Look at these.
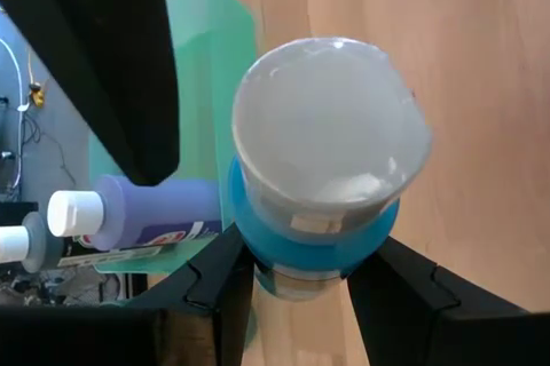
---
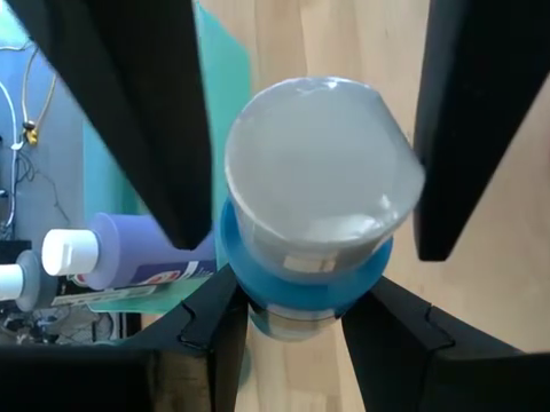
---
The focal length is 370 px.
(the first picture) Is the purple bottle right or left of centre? left
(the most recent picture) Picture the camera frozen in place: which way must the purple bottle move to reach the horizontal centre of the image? right
